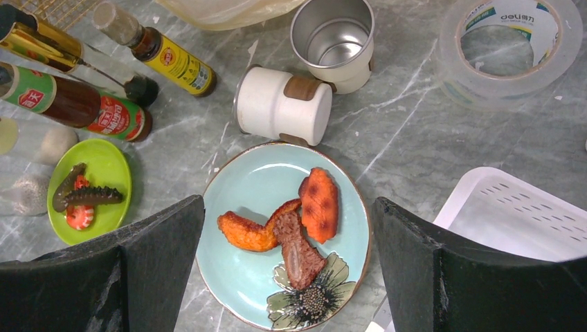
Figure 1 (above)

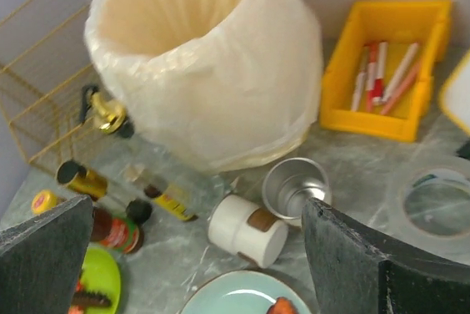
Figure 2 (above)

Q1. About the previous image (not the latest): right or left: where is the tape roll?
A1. right

